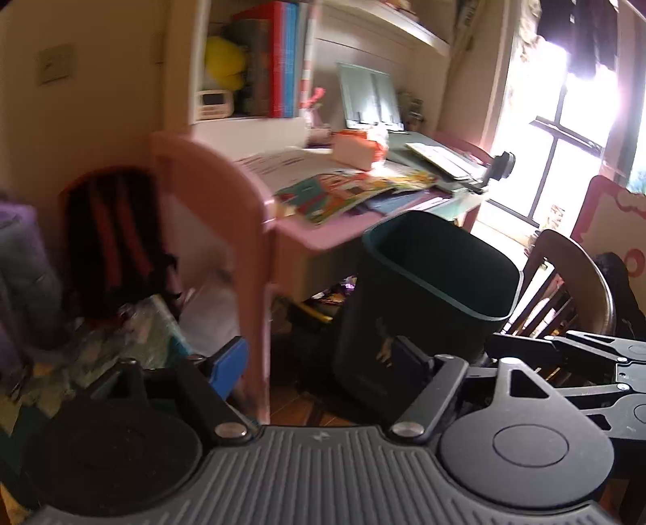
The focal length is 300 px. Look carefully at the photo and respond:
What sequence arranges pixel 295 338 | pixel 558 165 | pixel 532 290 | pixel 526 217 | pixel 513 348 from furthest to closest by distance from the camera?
pixel 526 217 → pixel 558 165 → pixel 295 338 → pixel 532 290 → pixel 513 348

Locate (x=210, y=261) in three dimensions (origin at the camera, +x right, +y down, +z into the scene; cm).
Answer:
(-35.6, -2.0, 95.7)

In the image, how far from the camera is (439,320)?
1.067 feet

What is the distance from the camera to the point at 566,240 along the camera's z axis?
0.49 meters

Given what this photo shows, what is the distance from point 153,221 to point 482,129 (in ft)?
4.42

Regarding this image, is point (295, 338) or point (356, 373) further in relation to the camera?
point (295, 338)

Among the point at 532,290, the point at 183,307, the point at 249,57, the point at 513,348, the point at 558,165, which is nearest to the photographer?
the point at 513,348

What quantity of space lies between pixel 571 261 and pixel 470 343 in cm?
38.7

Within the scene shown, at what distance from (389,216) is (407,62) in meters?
1.09

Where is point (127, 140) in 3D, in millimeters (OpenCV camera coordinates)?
(-464, -309, 586)

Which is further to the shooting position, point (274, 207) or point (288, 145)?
point (288, 145)

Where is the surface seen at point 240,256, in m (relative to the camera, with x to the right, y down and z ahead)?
(-0.114, -0.017, 0.436)

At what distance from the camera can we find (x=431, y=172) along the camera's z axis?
68.5cm

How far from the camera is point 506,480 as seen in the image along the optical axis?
38 mm

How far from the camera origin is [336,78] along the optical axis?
849 millimetres

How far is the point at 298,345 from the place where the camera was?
3.407ft

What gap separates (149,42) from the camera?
486 mm

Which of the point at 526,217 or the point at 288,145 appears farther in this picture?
the point at 526,217

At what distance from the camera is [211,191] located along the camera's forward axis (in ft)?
1.63

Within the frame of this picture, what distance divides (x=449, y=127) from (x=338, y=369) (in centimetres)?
122.5

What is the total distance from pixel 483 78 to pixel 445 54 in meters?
0.21

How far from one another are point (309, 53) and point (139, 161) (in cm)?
48.8

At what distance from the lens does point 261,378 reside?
1.908ft
